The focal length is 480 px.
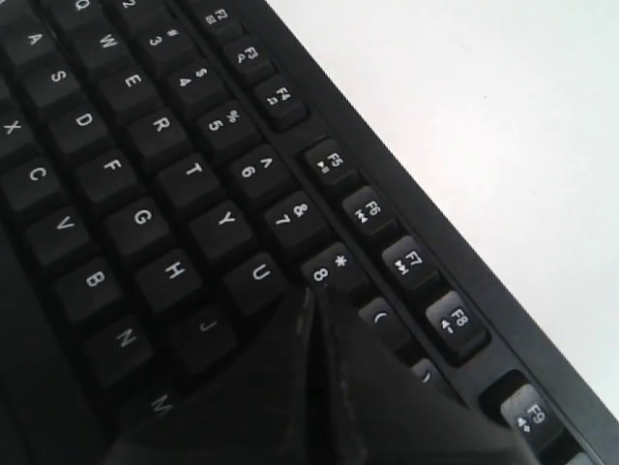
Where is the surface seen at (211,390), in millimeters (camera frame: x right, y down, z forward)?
(-14, 26, 69)

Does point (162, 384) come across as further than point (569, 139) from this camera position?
No

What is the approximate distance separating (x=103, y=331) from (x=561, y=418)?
0.118m

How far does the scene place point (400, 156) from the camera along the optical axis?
170 mm

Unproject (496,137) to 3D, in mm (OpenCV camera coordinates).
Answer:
(69, -28, 176)

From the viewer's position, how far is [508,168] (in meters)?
0.172

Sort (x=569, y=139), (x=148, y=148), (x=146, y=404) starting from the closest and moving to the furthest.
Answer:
(x=146, y=404) → (x=148, y=148) → (x=569, y=139)

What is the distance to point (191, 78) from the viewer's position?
15.1cm

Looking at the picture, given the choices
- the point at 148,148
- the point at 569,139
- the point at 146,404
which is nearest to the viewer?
the point at 146,404

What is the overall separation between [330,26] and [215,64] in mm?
57

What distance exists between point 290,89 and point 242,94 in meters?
0.016

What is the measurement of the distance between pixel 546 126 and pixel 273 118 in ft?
0.344

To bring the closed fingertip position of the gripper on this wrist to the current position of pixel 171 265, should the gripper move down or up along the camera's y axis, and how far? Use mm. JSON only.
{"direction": "up", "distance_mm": 19}

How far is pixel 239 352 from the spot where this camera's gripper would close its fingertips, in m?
0.020

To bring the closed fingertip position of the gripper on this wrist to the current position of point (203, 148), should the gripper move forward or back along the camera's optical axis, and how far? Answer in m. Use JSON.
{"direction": "forward", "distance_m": 0.025}

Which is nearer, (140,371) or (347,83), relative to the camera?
(140,371)

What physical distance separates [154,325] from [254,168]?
51mm

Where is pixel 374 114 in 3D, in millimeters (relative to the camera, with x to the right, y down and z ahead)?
(24, -36, 176)

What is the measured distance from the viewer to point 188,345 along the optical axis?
0.402 feet

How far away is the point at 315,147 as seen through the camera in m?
0.144

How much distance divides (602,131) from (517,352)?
4.00 inches

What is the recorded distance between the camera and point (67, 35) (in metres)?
0.157

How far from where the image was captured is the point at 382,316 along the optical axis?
12.5cm

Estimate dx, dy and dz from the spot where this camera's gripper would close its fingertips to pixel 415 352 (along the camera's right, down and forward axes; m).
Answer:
(0.026, 0.002, 0.004)

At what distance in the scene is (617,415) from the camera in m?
0.142

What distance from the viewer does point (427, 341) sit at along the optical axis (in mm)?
126

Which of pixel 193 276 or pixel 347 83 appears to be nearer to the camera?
pixel 193 276
